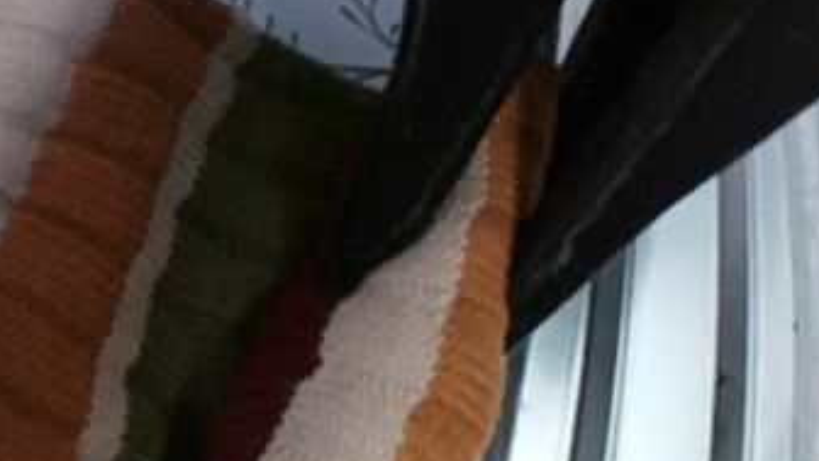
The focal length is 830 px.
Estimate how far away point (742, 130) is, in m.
0.081
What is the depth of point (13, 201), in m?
0.095
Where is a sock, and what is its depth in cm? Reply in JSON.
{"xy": [361, 408], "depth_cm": 8.2}
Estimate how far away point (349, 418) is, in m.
0.081
